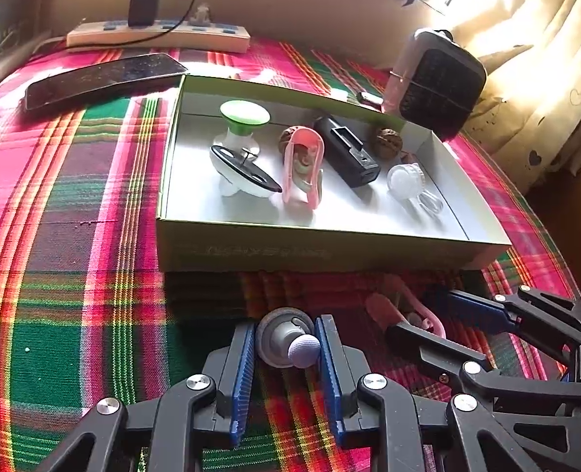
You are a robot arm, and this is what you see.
How far would I have to move to get from the spot at pixel (403, 211) to the spot at pixel (422, 296) in a straight line in centimeters? Reply in plain English. Around 7.5 centimeters, point to point.
How far would I have to move to get from the spot at pixel (255, 18) to the shallow green-sided box at (313, 253) in a straight line in centimeters? Reply in plain English. Around 51.1 centimeters, point to point.
How far would I have to move to get from the spot at pixel (188, 93) to the spot at pixel (67, 63) in a straight line in centimeters? Reply in plain English. Around 21.5 centimeters, point to point.
How far would I have to move to get from the spot at pixel (357, 389) to the spot at pixel (316, 432) in a straight line in centimeters? Reply in plain English. Around 5.1 centimeters, point to point.
